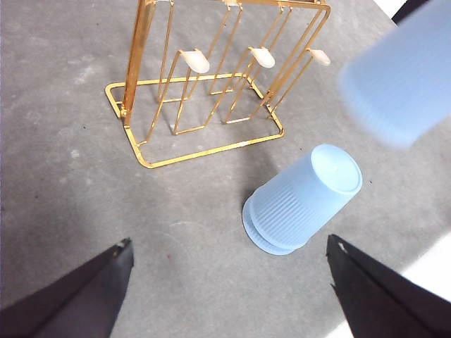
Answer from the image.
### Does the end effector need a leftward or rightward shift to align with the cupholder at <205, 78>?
Left

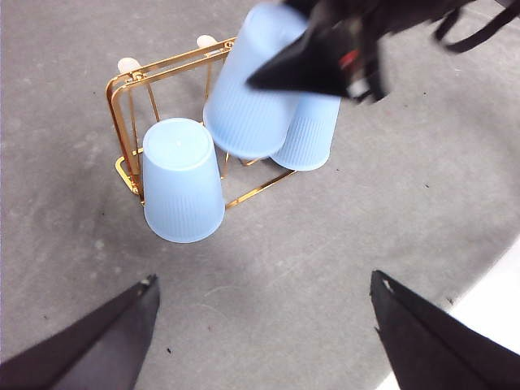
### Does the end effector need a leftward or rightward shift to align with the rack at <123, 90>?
Left

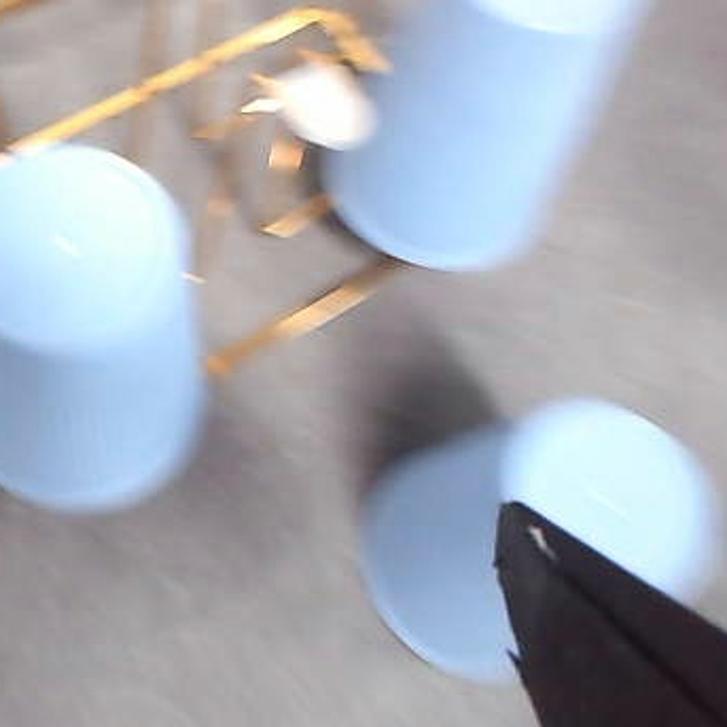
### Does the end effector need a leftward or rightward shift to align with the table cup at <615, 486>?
Right

